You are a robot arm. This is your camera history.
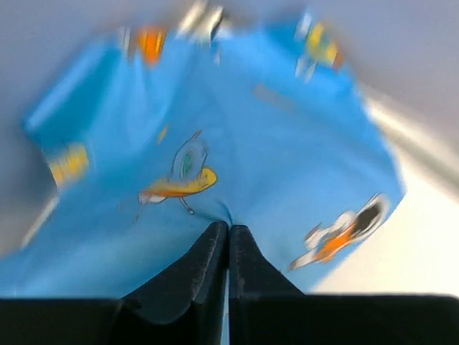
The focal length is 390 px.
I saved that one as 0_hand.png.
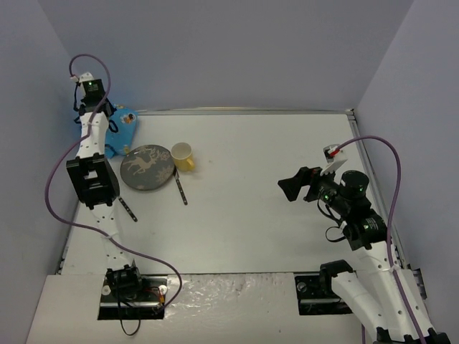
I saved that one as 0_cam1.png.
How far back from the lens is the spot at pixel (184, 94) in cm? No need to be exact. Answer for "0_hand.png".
Roughly 30 cm

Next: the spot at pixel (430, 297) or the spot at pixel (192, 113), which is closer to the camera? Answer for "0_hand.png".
The spot at pixel (430, 297)

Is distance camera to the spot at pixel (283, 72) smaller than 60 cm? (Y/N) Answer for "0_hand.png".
Y

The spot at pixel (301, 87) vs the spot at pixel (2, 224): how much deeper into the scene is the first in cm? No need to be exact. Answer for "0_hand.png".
Roughly 5 cm

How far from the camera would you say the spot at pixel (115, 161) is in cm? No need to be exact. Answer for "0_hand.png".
Roughly 28 cm

